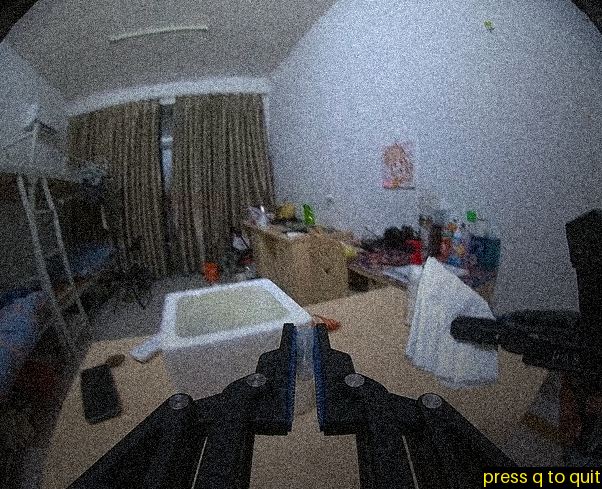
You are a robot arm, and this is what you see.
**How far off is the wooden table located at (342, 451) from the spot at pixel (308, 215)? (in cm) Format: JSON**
{"result_cm": 246}

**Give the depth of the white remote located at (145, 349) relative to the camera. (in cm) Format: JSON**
{"result_cm": 42}

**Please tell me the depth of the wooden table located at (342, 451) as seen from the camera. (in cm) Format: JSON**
{"result_cm": 23}

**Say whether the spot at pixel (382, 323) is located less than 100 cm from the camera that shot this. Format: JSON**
{"result": true}

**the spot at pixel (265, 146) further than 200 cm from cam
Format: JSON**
{"result": true}

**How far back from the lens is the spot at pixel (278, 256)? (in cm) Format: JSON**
{"result_cm": 209}

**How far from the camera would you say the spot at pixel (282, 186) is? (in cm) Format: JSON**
{"result_cm": 341}

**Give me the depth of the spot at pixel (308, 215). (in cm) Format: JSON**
{"result_cm": 263}

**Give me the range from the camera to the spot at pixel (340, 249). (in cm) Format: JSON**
{"result_cm": 108}

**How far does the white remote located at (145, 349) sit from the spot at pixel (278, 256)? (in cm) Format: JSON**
{"result_cm": 167}

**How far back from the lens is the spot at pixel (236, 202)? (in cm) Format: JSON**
{"result_cm": 358}

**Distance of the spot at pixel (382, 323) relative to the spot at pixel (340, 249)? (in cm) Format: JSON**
{"result_cm": 55}

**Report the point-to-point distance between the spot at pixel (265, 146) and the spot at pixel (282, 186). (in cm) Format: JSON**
{"result_cm": 77}

